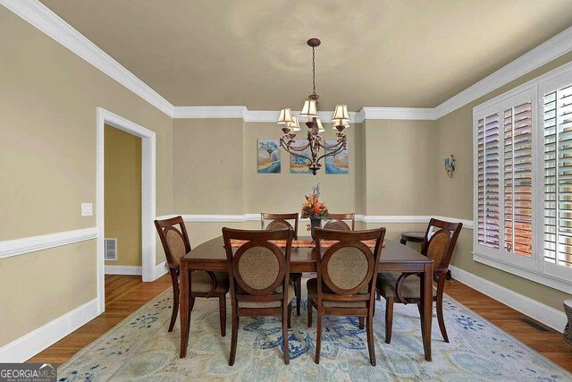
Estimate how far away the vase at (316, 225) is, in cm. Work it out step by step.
Opposite edges: (313, 218), (313, 240)
Actual span ≈ 20.9 cm
Span in the image = 240 - 218 = 22 px
Focal length ≈ 270 px
Depth = focal length * actual span / span in the image = 270 * 20.9 / 22 = 256.5 cm
